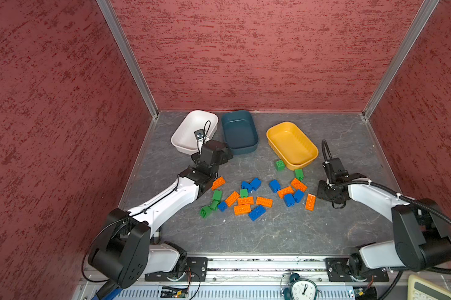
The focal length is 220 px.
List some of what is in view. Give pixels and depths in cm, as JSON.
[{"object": "blue lego right of centre", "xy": [275, 184], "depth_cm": 97.1}, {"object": "green lego near yellow bin", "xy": [280, 166], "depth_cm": 98.5}, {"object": "blue lego", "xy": [255, 183], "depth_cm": 94.5}, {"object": "green lego", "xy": [299, 172], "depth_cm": 96.9}, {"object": "orange lego", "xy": [295, 183], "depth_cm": 95.5}, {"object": "orange lego right cluster", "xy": [288, 190], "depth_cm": 94.3}]
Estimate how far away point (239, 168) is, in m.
1.018
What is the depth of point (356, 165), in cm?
102.6
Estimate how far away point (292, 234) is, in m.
0.838
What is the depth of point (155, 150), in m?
1.086
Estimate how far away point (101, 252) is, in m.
0.434
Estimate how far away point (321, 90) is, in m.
1.151
